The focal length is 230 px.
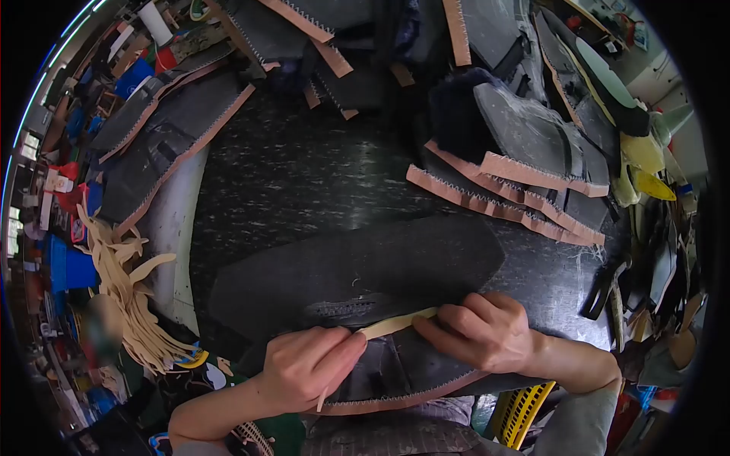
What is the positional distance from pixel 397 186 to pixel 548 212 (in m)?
0.176

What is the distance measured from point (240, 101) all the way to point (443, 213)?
307 mm

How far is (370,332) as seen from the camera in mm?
222

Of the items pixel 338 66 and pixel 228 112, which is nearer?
pixel 338 66

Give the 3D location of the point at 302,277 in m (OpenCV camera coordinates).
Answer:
(-0.057, 0.045, 0.232)

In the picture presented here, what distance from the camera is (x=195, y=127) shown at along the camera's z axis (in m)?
0.246

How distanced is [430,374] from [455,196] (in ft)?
0.634

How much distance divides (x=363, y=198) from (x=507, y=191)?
0.503ft

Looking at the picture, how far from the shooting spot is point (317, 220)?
247 mm

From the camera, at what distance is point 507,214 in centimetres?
21.5

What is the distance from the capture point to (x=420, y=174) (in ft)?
0.743

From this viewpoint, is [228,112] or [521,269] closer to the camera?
[521,269]

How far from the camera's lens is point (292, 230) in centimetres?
24.8

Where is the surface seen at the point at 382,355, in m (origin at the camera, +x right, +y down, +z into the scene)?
(0.025, 0.131, 0.228)

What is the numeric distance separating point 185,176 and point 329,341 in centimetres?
31.1

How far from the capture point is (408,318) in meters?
0.222

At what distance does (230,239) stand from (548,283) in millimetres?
404

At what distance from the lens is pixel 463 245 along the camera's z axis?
221mm

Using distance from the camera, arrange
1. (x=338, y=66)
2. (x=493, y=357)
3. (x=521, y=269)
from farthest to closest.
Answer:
1. (x=521, y=269)
2. (x=338, y=66)
3. (x=493, y=357)

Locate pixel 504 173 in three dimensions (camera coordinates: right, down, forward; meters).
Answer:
(0.108, -0.045, 0.145)

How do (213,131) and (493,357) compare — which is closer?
(493,357)

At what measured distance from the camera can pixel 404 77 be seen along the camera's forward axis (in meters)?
0.204

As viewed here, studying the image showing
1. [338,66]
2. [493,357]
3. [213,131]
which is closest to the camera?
[493,357]
